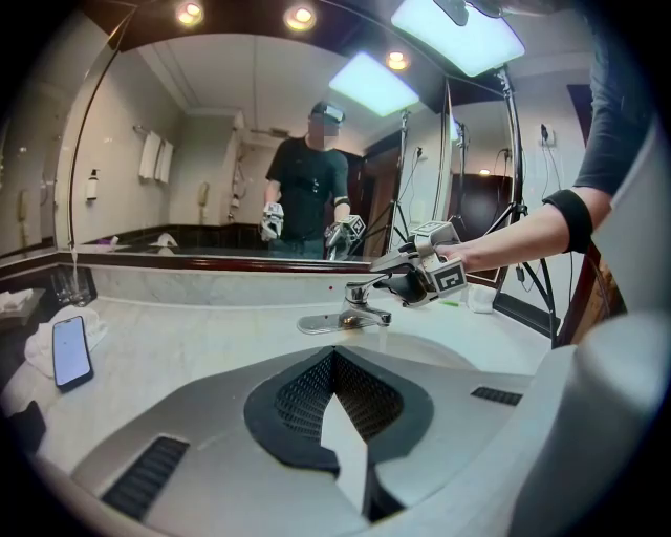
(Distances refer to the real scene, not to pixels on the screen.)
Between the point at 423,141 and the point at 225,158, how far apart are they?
1735 mm

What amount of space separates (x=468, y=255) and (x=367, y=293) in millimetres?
225

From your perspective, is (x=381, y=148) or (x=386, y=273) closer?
(x=386, y=273)

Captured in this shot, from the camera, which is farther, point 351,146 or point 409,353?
point 351,146

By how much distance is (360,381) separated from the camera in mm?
76

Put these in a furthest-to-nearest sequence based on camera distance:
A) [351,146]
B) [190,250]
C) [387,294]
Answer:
[351,146] → [190,250] → [387,294]

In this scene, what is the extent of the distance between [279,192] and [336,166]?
0.401 m

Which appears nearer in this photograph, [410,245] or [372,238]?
[410,245]

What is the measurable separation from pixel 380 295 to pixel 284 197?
80.5 centimetres

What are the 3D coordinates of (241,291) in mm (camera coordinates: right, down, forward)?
(-225, 59, 363)

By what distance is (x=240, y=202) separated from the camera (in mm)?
1745

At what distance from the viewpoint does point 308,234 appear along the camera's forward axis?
3.467 ft

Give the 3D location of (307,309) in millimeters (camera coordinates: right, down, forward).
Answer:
(-65, 117, 423)

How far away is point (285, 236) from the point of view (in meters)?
1.009

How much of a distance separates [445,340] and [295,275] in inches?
17.29

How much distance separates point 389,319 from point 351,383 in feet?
0.742

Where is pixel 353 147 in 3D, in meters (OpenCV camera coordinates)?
(0.276, -1.466, 1.636)

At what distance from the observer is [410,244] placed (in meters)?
0.295

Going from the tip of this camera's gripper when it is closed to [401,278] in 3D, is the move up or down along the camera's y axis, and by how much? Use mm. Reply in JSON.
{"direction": "up", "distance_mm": 30}

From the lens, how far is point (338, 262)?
455 mm

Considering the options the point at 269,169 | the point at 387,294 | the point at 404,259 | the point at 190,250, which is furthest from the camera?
the point at 190,250

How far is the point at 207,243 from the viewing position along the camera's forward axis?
136.7cm

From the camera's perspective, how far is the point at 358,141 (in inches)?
60.51

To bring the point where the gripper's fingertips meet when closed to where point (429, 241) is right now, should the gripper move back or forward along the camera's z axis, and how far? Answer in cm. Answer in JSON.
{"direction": "forward", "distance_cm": 14.1}

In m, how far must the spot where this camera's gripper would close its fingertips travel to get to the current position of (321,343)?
0.231

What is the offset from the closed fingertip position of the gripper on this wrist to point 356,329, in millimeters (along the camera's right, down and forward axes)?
(56, 103, 265)

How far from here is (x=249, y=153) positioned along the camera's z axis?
5.139 feet
